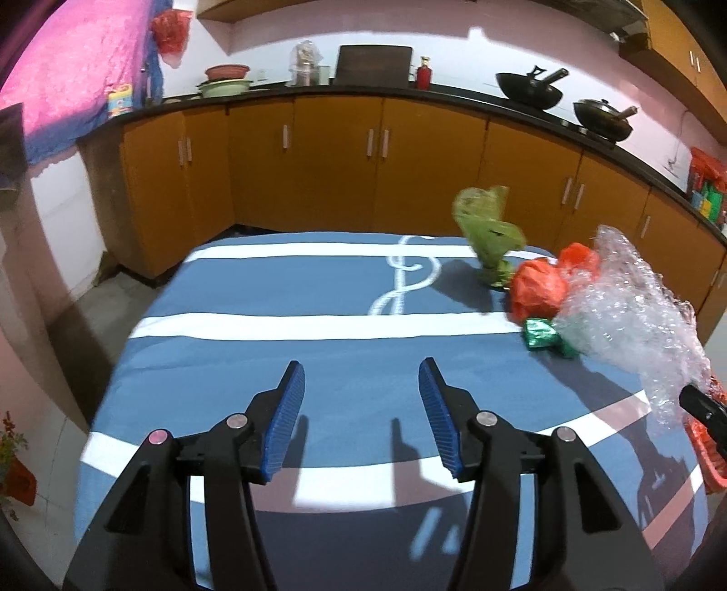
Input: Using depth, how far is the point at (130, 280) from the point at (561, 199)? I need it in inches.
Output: 78.5 inches
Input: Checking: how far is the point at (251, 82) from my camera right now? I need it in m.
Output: Maybe 1.322 meters.
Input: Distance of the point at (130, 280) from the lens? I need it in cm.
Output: The depth is 108.2 centimeters.
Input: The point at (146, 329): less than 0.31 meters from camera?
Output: yes
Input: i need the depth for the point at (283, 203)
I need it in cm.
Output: Looks like 122.6 centimeters.
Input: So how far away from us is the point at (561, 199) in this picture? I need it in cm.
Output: About 81.6 centimeters from the camera.
